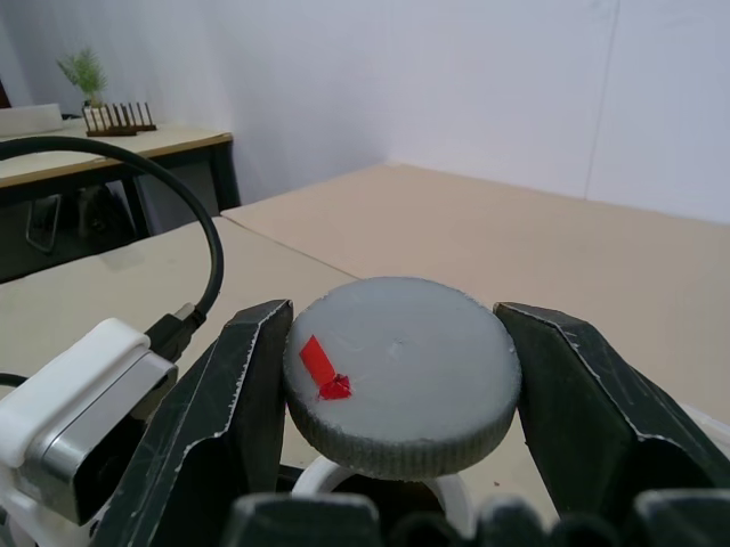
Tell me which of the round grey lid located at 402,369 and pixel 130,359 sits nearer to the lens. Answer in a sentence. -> The round grey lid located at 402,369 is the nearer one.
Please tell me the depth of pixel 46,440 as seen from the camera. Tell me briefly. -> Estimated at 10.4 cm.
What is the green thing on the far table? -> It is a small plant with feathery green leaves.
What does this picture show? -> A dark two-jawed gripper holds a round grey lid with red marks above a pale table, with a cabled device to the left and another table behind.
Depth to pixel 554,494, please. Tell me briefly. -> Somewhere near 7.6 cm.
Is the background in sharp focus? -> No, it's slightly soft.
